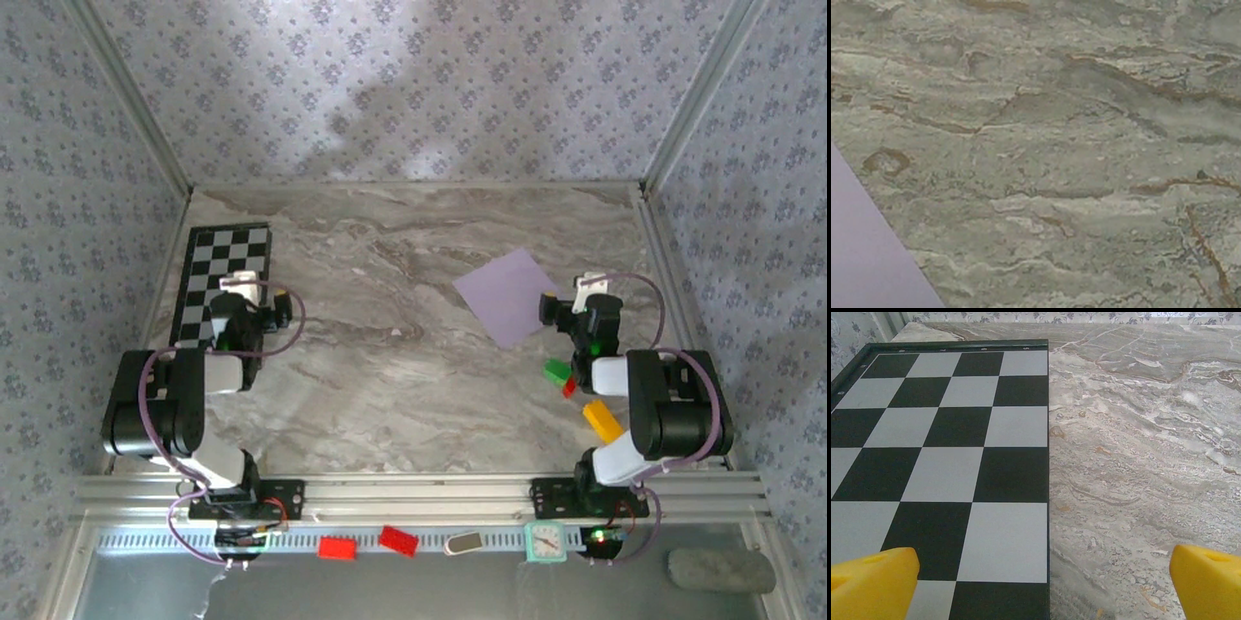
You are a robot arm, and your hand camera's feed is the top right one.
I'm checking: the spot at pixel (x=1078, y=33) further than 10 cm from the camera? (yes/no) Yes.
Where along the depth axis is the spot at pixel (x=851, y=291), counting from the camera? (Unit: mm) About 167 mm.
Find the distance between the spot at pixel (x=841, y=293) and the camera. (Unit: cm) About 16.6 cm.
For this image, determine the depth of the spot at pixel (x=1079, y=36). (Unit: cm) About 24.5 cm.
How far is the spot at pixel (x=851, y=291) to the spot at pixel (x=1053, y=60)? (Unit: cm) About 11.6 cm.
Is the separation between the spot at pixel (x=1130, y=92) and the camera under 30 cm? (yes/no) Yes.
